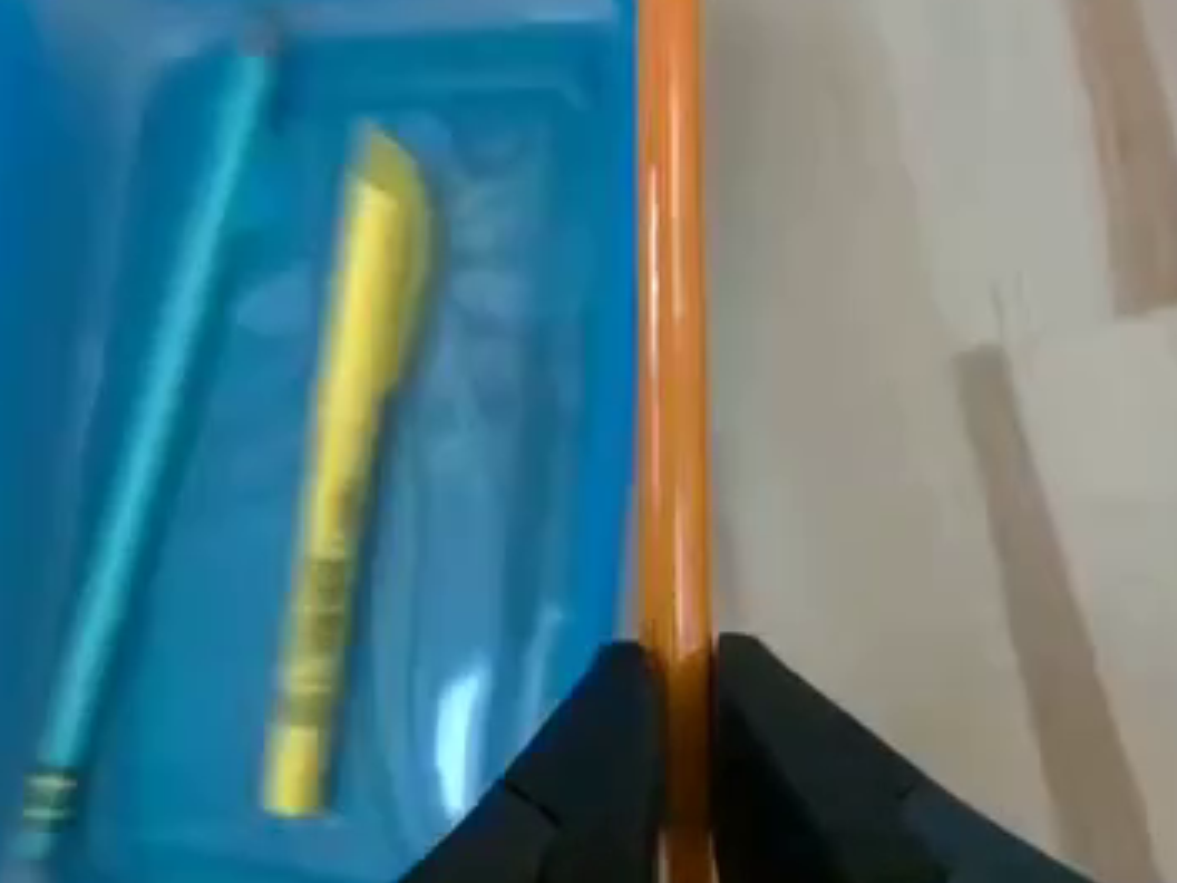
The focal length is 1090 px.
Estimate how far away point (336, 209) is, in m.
0.233
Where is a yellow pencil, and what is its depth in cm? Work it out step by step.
Location: (382, 252)
Edges: (299, 815), (400, 143)
Apparent span = sqrt((400 - 299)^2 + (815 - 143)^2) = 680 px
Real span: about 13.8 cm
Distance from the camera = focal length * real span / apparent span = 1090 * 13.8 / 680 = 22.1 cm
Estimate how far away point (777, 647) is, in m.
0.196
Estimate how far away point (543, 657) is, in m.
0.208
